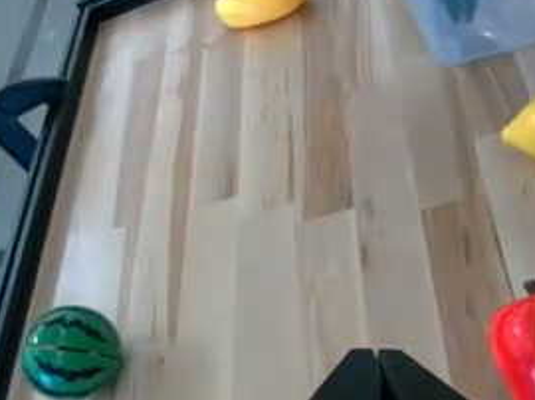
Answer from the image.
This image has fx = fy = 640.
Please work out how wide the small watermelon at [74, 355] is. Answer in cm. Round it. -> 6 cm
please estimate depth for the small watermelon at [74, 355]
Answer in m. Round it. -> 0.40 m
